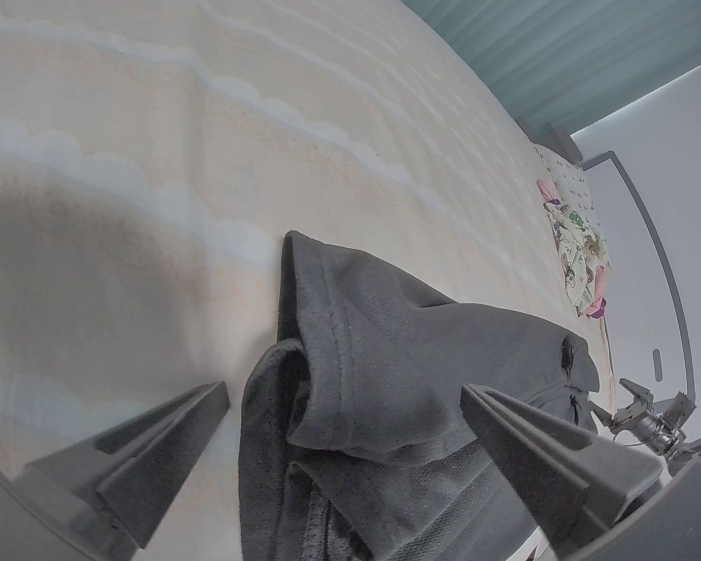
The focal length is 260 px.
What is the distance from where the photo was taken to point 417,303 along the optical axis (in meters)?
0.132

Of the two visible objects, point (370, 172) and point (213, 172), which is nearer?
point (213, 172)

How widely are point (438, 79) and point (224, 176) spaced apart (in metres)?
0.434

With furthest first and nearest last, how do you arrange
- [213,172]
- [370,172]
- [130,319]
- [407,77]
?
1. [407,77]
2. [370,172]
3. [213,172]
4. [130,319]

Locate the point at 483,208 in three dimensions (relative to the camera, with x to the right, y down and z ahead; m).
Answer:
(0.139, -0.073, 0.244)

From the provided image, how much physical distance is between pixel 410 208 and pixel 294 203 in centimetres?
8.2

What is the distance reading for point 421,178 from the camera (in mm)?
178

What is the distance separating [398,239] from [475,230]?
0.378 ft

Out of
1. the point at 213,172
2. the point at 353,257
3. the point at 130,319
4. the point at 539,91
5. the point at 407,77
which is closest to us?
the point at 130,319

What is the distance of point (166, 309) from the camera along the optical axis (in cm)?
6.5

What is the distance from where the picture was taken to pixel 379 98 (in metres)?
0.182

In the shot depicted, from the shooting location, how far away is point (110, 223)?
0.058 m

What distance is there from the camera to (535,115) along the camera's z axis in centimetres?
131.5

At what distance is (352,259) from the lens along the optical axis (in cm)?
10.7

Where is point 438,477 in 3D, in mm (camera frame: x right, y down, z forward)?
(42, 94, 102)

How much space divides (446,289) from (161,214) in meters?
0.152

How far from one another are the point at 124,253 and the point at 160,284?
0.015m

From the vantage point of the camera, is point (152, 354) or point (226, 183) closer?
point (152, 354)

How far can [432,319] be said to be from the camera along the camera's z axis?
0.434 feet

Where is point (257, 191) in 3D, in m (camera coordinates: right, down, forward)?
(-0.037, -0.035, 0.094)

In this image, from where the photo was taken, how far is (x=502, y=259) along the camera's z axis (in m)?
0.238

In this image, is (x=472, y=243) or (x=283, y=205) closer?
(x=283, y=205)

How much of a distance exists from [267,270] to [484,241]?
206 mm
